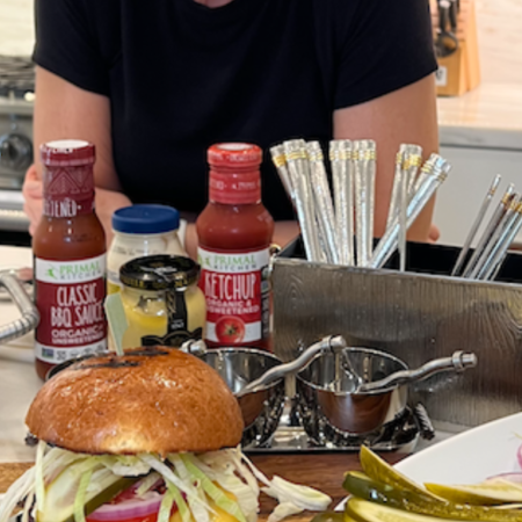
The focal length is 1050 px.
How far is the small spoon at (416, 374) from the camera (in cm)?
95.9
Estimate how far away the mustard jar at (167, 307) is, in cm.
105.5
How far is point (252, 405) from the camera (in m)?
1.000
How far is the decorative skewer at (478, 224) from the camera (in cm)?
108.9
